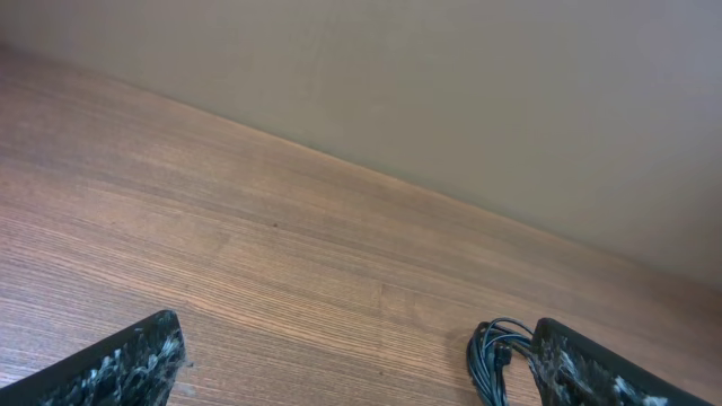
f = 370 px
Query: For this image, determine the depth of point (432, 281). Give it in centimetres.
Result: It's roughly 42.3 centimetres from the lens.
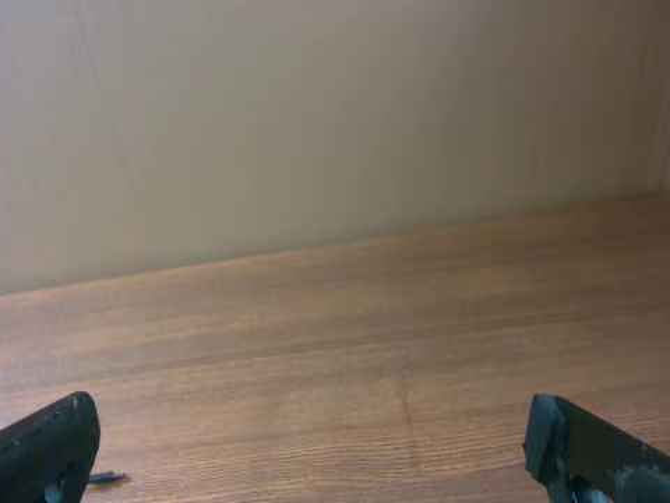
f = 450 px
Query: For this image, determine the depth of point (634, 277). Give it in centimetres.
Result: It's roughly 46.4 centimetres from the lens.
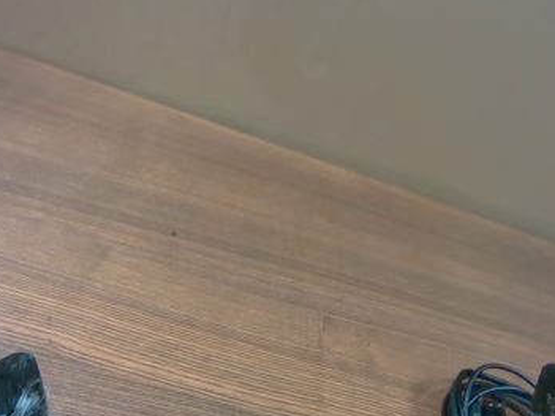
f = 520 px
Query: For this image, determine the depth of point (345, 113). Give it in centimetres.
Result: It's roughly 61.3 centimetres from the lens.
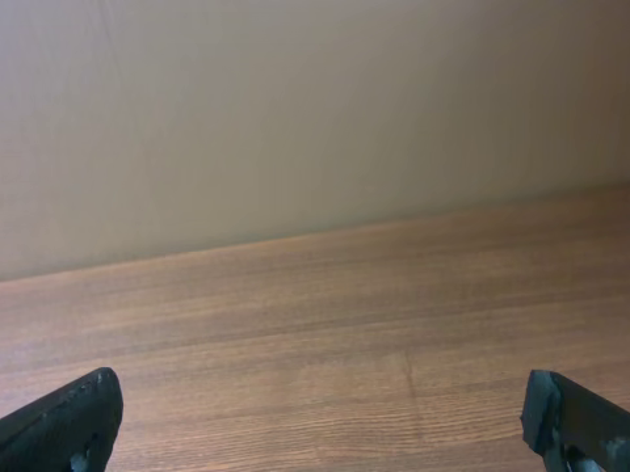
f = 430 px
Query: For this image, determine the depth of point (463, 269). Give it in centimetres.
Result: It's roughly 47.8 centimetres from the lens.
